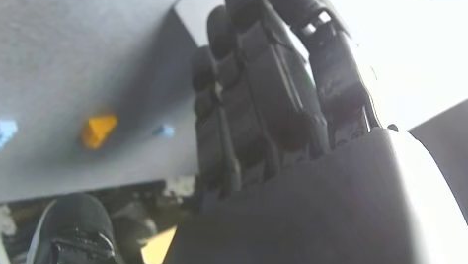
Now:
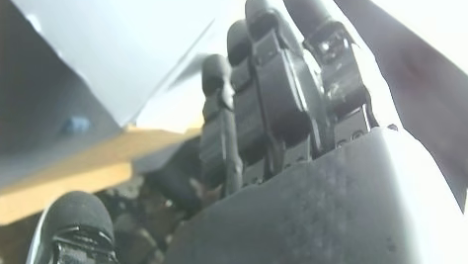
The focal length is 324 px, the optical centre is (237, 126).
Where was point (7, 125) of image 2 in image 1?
[121, 124]
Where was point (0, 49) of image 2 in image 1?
[149, 68]
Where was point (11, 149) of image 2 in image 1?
[112, 143]
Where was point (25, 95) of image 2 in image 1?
[145, 103]
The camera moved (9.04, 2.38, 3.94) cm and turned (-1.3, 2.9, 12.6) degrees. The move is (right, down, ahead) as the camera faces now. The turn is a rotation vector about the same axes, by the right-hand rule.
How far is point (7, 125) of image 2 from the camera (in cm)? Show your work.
In image 1: (121, 124)
Lens distortion: small
With the camera's turn undone = (121, 124) rotated by (1.3, -2.9, -12.6) degrees = (104, 144)
Parallax in x = 104 - 7 = 97 px
Pixels from centre = 104 - 237 = -133 px
Depth = (focal length * move right - pixels from centre * move ahead) / parallax = (324 * 9.04 - (-133) * 3.94) / 97 = (2928.96 - (-524.02)) / 97 = 3452.98 / 97 = 35.6 cm
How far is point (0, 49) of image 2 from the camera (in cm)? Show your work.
In image 1: (149, 68)
Lens distortion: small
With the camera's turn undone = (149, 68) rotated by (1.3, -2.9, -12.6) degrees = (119, 82)
Parallax in x = 119 - 0 = 119 px
Pixels from centre = 119 - 237 = -118 px
Depth = (focal length * move right - pixels from centre * move ahead) / parallax = (324 * 9.04 - (-118) * 3.94) / 119 = (2928.96 - (-464.92)) / 119 = 3393.88 / 119 = 28.5 cm
